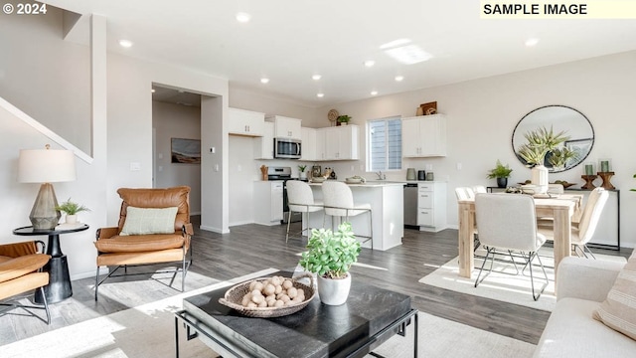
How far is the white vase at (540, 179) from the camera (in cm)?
333.4
